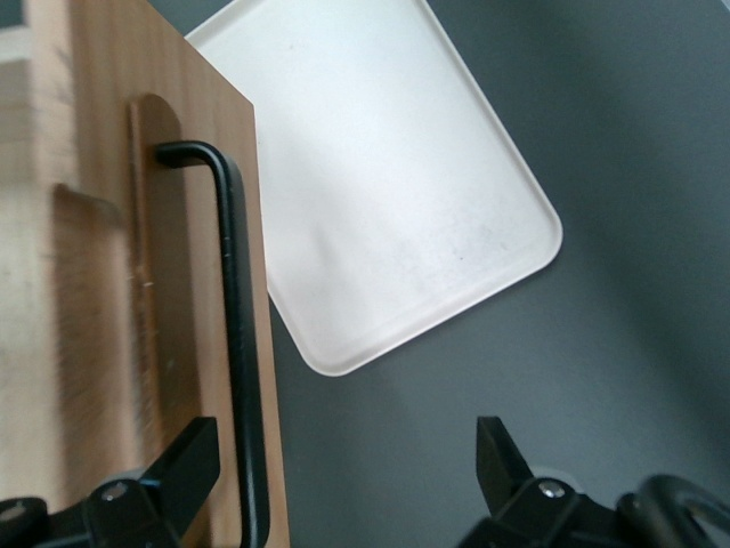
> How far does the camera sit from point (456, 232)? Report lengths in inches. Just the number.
16.5
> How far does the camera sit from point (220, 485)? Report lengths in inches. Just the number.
6.6
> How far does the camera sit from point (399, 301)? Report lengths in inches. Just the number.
16.9
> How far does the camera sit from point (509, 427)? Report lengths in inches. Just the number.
16.1
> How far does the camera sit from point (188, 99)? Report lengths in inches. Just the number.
7.7
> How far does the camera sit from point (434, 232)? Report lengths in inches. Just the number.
16.6
